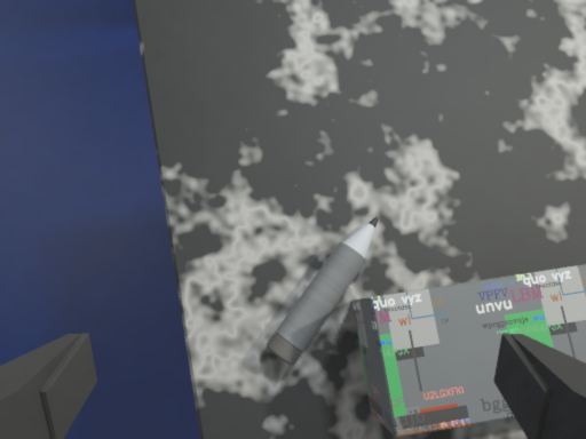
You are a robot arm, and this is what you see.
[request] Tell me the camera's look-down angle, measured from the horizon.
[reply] 79°
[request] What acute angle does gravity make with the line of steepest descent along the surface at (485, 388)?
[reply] 90°
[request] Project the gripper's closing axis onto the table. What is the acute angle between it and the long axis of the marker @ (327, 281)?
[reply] 54°
